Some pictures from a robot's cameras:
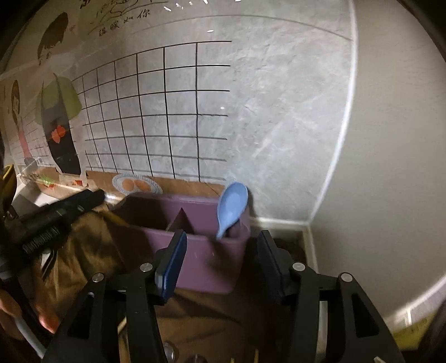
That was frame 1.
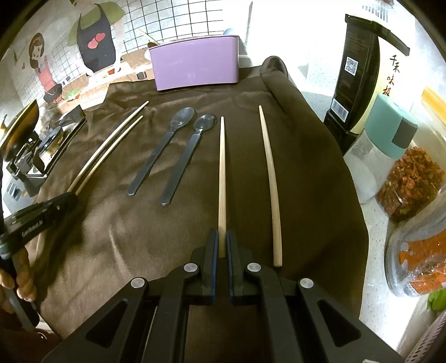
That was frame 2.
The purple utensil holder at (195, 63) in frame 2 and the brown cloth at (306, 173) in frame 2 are 292 millimetres apart.
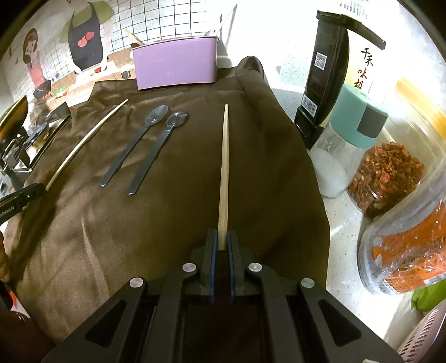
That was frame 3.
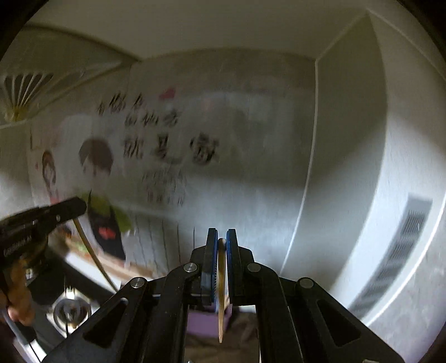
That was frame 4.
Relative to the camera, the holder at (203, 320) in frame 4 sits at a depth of 343 millimetres.
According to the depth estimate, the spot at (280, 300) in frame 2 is 51 millimetres from the camera.
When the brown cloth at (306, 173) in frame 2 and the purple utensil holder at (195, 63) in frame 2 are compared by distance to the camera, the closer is the brown cloth.
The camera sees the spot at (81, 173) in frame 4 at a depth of 401 millimetres.
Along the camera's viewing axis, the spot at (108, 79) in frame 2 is 384 millimetres out.
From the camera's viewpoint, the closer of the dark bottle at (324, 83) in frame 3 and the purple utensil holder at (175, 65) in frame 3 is the dark bottle.
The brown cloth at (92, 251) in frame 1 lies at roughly 247 millimetres from the camera.
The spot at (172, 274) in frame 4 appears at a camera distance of 72 millimetres.
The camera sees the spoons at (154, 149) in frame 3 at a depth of 201 millimetres.
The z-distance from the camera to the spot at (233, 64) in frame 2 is 269 millimetres.
